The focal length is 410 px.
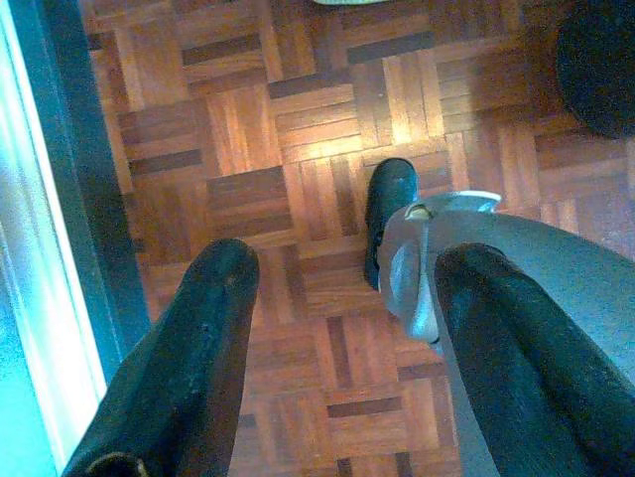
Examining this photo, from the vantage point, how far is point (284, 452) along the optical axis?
72.0cm

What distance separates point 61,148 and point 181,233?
8.18 inches

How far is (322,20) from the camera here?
59.7 centimetres

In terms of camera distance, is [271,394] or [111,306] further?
[271,394]

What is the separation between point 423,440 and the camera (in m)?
0.678

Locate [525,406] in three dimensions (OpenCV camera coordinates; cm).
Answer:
(3.2, 2.7, 6.5)

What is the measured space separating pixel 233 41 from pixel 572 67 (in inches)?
18.99

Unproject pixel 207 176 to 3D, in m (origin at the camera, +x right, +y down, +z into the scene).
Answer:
(-0.188, -0.100, 0.653)

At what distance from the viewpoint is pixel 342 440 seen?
0.696 meters

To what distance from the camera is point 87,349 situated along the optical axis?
558mm

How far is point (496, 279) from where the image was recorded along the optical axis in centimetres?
7.8

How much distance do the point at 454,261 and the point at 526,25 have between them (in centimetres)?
62.2

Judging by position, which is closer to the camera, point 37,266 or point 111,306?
point 37,266

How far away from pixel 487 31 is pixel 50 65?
610 mm

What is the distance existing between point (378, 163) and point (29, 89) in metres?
0.481

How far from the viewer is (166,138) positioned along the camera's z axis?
0.651 meters

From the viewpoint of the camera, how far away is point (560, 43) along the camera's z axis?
56.2 cm

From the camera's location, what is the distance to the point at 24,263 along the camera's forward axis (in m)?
0.498

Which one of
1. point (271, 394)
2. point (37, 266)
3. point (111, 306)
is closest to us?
point (37, 266)

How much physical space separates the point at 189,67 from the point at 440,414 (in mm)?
690

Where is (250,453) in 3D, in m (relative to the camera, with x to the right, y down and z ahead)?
(-0.134, 0.390, 0.732)

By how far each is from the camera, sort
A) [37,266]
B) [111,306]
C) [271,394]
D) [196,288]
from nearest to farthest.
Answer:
[196,288] < [37,266] < [111,306] < [271,394]
